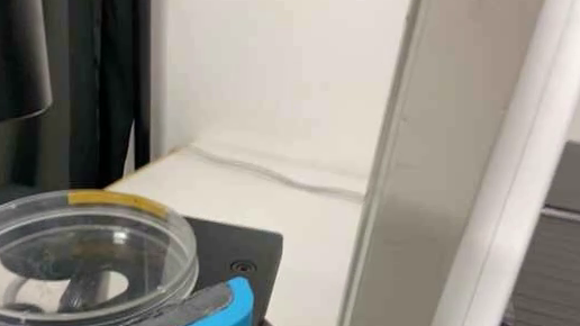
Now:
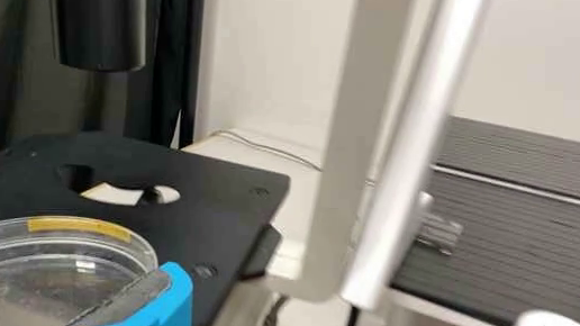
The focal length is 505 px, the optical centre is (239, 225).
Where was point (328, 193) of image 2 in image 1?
[372, 311]
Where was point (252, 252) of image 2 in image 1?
out of view
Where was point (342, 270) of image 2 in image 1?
out of view
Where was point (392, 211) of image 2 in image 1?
out of view
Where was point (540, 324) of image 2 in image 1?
out of view
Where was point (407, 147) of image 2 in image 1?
[499, 232]
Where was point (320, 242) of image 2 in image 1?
out of view
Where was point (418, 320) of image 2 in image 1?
out of view
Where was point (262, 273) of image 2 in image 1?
out of view
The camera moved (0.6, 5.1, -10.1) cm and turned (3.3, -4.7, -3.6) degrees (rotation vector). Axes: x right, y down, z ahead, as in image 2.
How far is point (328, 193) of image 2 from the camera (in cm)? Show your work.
Same point in image 1: (372, 311)
Lens distortion: small
With the camera's turn undone = (372, 311) rotated by (-3.3, 4.7, 3.6) degrees = (412, 354)
Disparity in y = 354 − 193 = 161 px
Pixels from centre = 354 − 225 = 129 px
Depth = (focal length × move down − pixels from centre × move ahead) / disparity = (505 × 5.1 − 129 × (-10.1)) / 161 = (2575.5 − (-1302.9)) / 161 = 3878.4 / 161 = 24.1 cm
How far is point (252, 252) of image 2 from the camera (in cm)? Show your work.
Same point in image 1: out of view, so can't triangulate
Depth ≈ 27.4 cm
